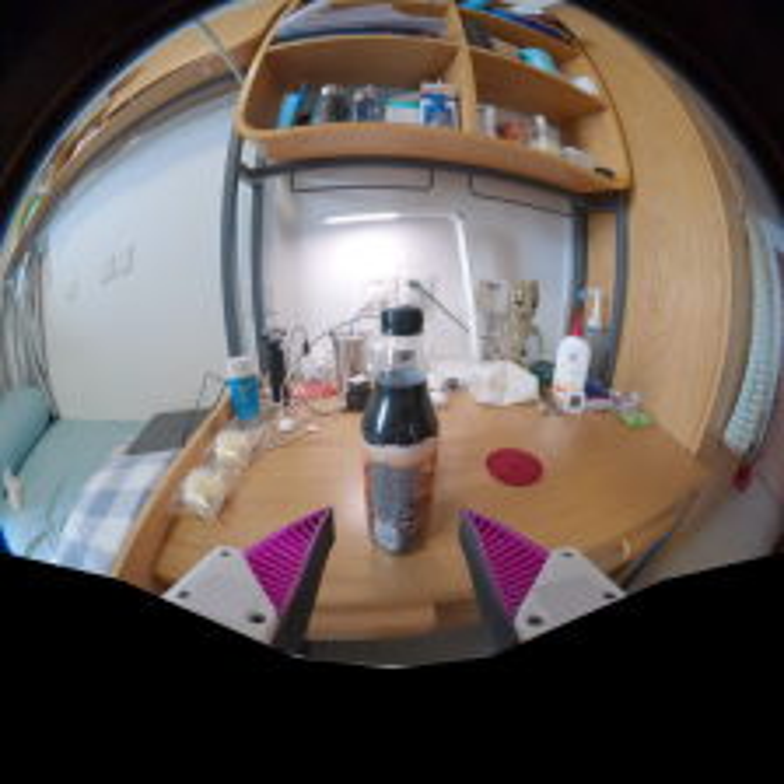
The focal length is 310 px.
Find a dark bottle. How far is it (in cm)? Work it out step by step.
Location: (397, 421)
Edge pixels: (362, 428), (435, 428)
Size in the image = 435 - 362 = 73 px
Physical size ≈ 5.7 cm
Depth = focal length × physical size / size in the image = 310 × 5.7 / 73 = 24.2 cm
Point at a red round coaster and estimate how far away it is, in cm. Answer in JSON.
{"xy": [509, 467], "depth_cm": 41.8}
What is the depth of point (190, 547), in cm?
26.4
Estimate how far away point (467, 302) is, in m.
0.700
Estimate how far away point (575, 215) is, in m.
0.631
